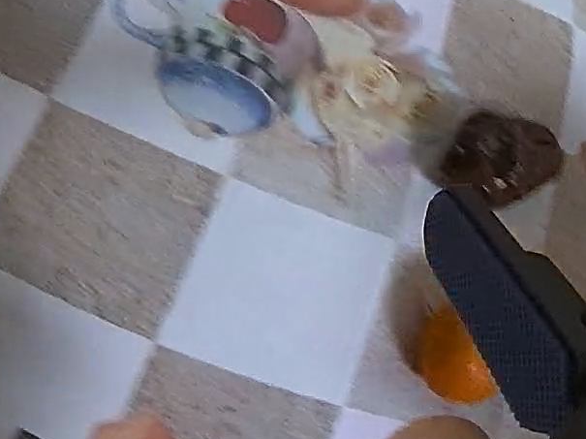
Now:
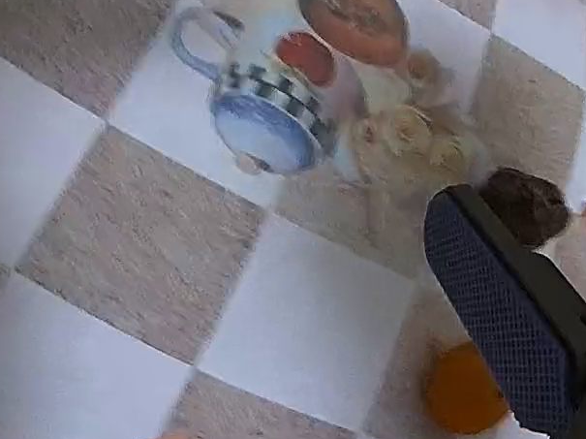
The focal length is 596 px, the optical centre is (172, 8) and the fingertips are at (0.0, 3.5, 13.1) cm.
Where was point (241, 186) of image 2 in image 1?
[194, 152]
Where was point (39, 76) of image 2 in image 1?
out of view
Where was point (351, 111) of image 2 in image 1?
[308, 67]
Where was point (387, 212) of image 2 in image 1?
[356, 168]
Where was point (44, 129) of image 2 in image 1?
out of view
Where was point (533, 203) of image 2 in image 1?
[518, 145]
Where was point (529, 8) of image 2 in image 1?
out of view
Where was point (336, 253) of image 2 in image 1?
[302, 214]
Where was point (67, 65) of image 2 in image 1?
[11, 47]
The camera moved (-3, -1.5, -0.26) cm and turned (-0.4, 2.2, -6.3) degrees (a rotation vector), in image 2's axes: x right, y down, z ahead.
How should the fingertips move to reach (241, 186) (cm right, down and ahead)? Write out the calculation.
Match in image 1: (194, 152)
Lens distortion: small
With the camera's turn undone = (194, 152) rotated by (0.4, -2.2, 6.3) degrees = (155, 148)
Shift in x = 155 − 241 = -86 px
Pixels from centre = 155 − 172 = -17 px
Depth = (focal length × move right − pixels from centre × move ahead) ÷ shift = (596 × (-3) − (-17) × (-0.26)) ÷ (-86) = (-1788 − 4.42) ÷ (-86) = -1792.42 ÷ (-86) = 20.8 cm
Right of the camera ≈ 2.5 cm
Down from the camera ≈ 6.4 cm
Offset = (right, down, depth) − fingertips = (2.5, 6.4, 20.8) − (0.0, 3.5, 13.1) = (2.5, 2.9, 7.7) cm
Between the fingers? no
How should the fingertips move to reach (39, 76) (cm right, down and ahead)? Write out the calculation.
Match in image 1: out of view, so can't triangulate
Depth ≈ 20.7 cm
Right of the camera = (x − centre x) × depth ÷ focal length = (39 − 172) × 20.7 ÷ 596 = -4.6 cm
Down from the camera = (y − centre y) × depth ÷ focal length = (76 − 8) × 20.7 ÷ 596 = 2.4 cm
Offset = (right, down, depth) − fingertips = (-4.6, 2.4, 20.7) − (0.0, 3.5, 13.1) = (-4.6, -1.1, 7.6) cm
Between the fingers? no
